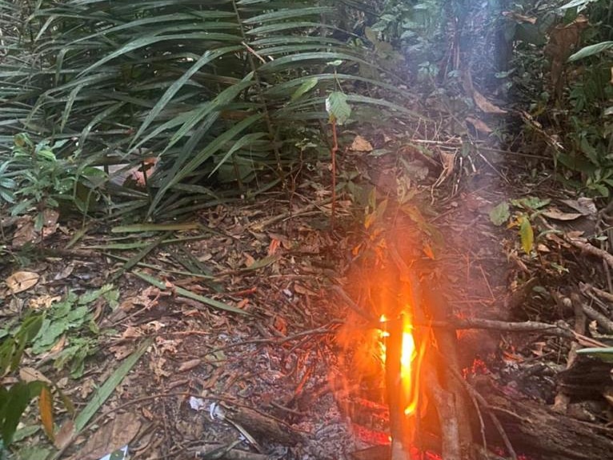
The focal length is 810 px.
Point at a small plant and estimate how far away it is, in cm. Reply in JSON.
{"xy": [520, 218], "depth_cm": 217.6}
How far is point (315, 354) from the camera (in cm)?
190.3
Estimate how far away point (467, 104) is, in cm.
270.9
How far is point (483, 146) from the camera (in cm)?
256.6
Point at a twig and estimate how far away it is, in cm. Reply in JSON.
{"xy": [507, 326], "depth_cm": 179.0}
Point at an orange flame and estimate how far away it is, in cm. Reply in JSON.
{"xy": [406, 362], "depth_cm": 179.3}
